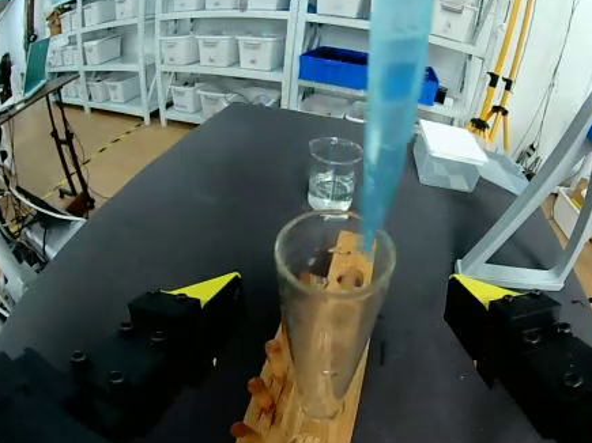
camera range to the spot at (161, 106)	2.15m
the spot at (150, 175) camera range	0.41m
nearer item, the spot at (166, 74) vs the spot at (131, 188)	The spot at (131, 188)
deeper of the spot at (195, 121) and the spot at (457, 161)	The spot at (195, 121)
the spot at (200, 103) distance from lens	2.13m
straight-line distance the spot at (161, 106) to the spot at (457, 161)	2.44m
